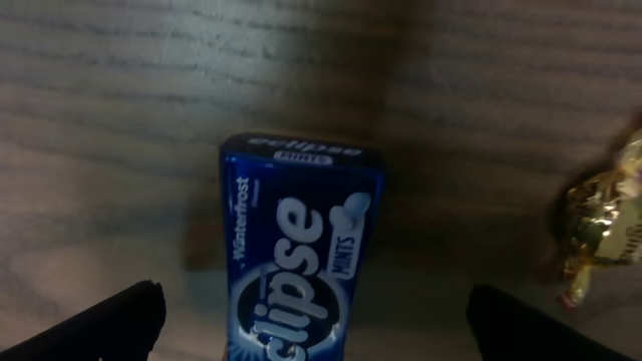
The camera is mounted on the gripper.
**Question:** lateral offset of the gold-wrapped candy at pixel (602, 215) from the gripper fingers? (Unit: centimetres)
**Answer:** right 7.6 centimetres

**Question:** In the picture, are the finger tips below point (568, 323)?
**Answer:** no

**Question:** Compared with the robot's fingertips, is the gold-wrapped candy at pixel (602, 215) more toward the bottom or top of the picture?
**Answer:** top

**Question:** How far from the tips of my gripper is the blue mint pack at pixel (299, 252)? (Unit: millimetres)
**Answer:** 24 millimetres

